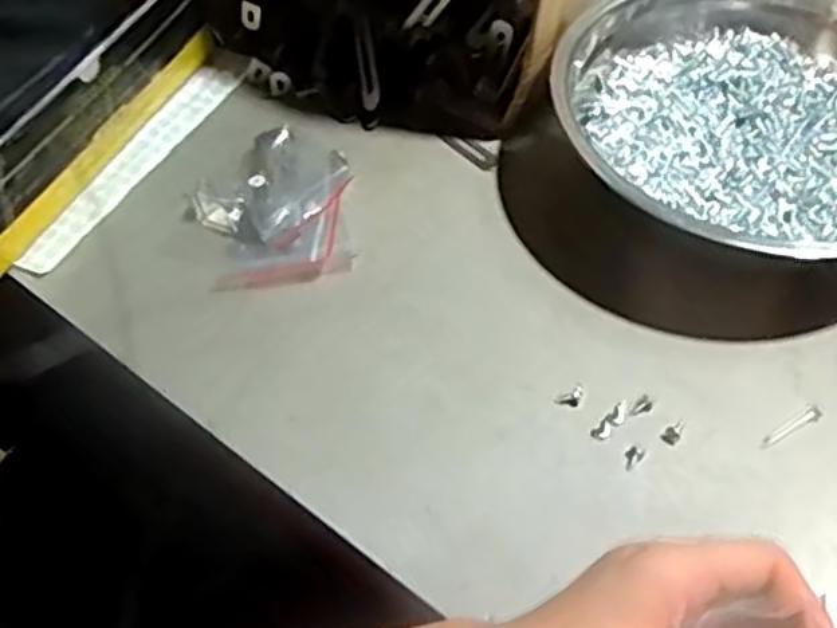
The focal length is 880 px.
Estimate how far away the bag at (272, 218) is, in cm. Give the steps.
Endpoints: (272, 128), (272, 286)
Real span ≈ 9.9 cm
Apparent span = 286 - 128 = 158 px
Distance from the camera = focal length · real span / apparent span = 880 · 9.9 / 158 = 55.1 cm
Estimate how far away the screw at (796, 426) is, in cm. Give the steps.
Endpoints: (762, 447), (819, 408)
Real span ≈ 3.6 cm
Apparent span = √((819 - 762)² + (447 - 408)²) = 69 px
Distance from the camera = focal length · real span / apparent span = 880 · 3.6 / 69 = 45.9 cm
